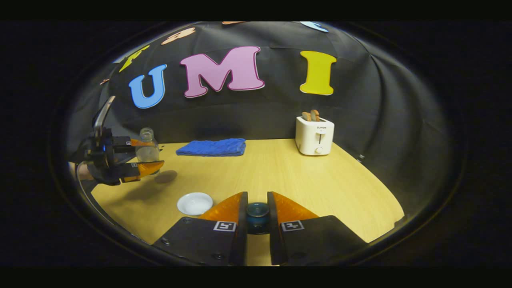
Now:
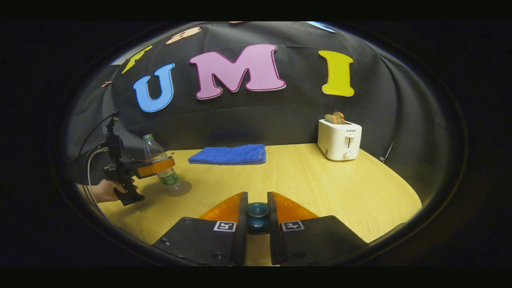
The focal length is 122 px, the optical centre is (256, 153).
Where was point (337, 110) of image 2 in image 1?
[315, 108]
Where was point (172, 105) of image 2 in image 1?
[163, 102]
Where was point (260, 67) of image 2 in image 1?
[242, 68]
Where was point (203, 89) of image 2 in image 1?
[190, 88]
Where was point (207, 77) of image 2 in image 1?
[195, 77]
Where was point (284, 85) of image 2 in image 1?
[262, 85]
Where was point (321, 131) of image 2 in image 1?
[297, 127]
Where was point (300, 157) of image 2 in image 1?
[275, 151]
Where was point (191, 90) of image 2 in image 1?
[180, 89]
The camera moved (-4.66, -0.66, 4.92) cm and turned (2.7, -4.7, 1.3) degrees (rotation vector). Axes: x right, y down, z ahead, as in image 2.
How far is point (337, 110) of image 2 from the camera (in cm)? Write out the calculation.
Match in image 1: (315, 108)
Lens distortion: too large to triangulate
Depth by eye ≈ 39.1 cm
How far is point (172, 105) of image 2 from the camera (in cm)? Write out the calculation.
Match in image 1: (163, 102)
Lens distortion: too large to triangulate
Depth by eye ≈ 42.2 cm
